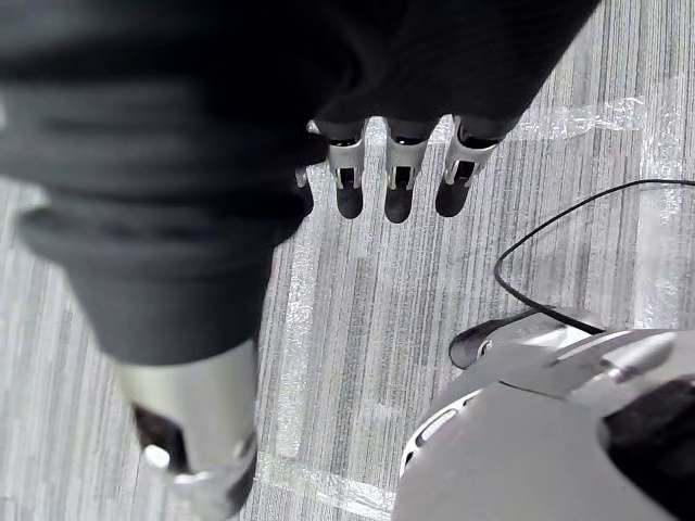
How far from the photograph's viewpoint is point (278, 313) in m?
0.65

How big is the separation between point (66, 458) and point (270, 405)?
0.58 metres

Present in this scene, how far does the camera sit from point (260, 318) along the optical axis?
77 mm

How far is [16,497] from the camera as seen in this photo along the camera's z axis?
2.745 feet

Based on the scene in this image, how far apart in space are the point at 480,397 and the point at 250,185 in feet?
0.56

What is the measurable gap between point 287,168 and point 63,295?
3.373 ft

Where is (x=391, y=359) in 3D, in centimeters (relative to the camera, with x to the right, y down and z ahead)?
(9.3, 15.3, 58.0)

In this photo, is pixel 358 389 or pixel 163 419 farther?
pixel 358 389

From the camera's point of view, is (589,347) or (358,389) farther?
(358,389)

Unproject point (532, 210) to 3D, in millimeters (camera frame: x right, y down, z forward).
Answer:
(311, -102, 526)

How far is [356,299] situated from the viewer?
0.60 m

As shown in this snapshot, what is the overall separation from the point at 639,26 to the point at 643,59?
54 millimetres

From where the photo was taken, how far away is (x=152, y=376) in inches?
2.58

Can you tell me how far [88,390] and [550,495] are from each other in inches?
38.52

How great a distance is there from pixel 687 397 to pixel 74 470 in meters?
1.11

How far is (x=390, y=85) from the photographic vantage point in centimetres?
7.9

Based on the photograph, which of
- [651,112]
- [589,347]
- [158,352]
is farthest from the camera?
[651,112]

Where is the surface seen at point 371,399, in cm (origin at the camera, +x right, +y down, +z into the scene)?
(6.0, 22.8, 58.8)

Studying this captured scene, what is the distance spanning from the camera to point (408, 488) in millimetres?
150

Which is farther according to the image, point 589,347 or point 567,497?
point 589,347

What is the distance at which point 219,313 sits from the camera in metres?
0.07

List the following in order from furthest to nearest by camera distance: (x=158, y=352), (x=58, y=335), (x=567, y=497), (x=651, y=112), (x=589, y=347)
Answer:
(x=58, y=335) → (x=651, y=112) → (x=589, y=347) → (x=567, y=497) → (x=158, y=352)

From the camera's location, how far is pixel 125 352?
0.06 meters
